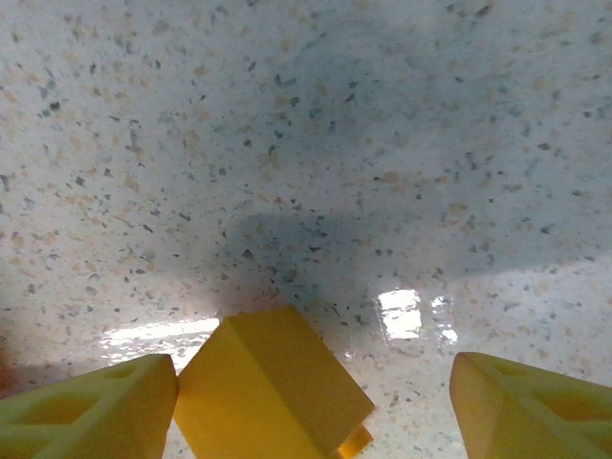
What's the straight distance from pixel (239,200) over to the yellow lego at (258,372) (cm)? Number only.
4.7
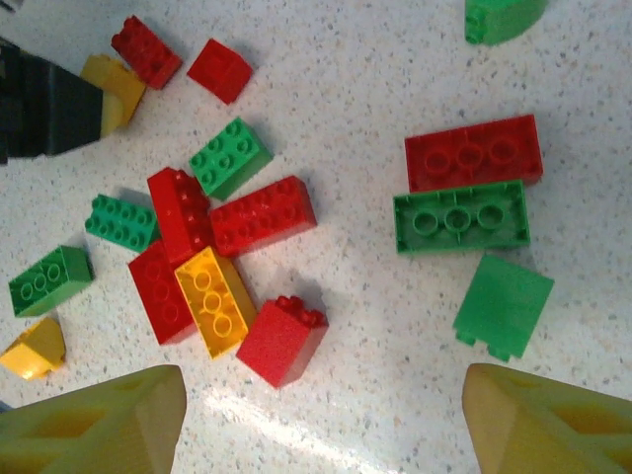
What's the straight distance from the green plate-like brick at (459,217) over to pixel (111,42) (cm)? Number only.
30.5
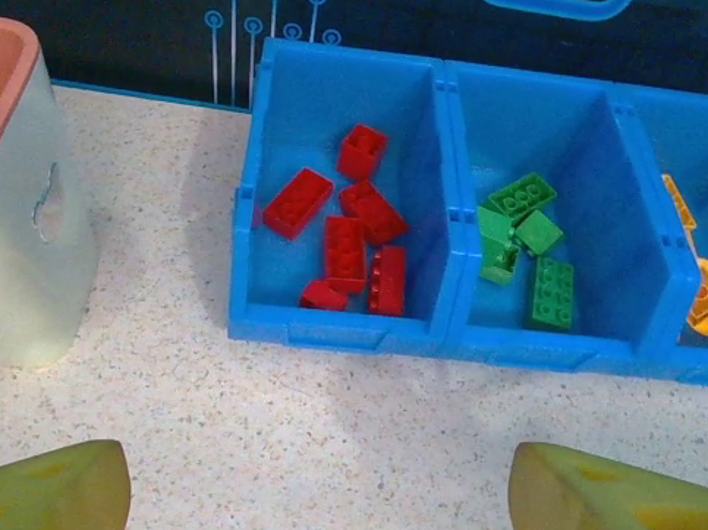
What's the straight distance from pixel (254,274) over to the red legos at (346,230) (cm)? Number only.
8.6
